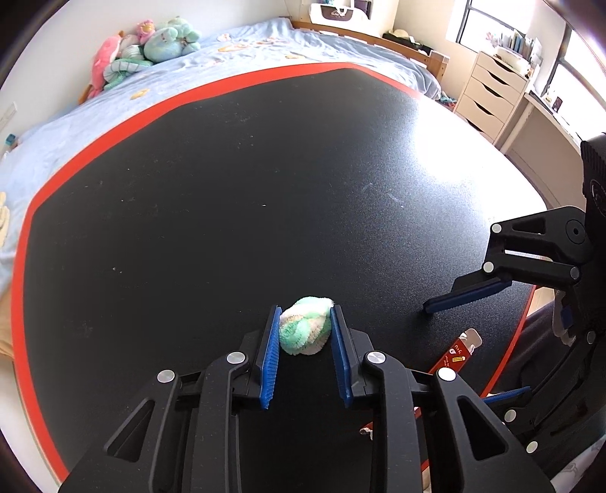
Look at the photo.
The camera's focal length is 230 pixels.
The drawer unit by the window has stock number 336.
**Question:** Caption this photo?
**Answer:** Robot gripper holding a soft wad over a black table

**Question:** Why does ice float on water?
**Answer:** Ice floats because it is less dense than liquid water.

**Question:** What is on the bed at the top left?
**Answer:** It is a pile of pastel-coloured plush toys.

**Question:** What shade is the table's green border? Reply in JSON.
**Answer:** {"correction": "The table's border is not green", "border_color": "orange-red"}

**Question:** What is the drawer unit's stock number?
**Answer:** Stock number 336

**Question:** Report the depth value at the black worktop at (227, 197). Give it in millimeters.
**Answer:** about 168 mm

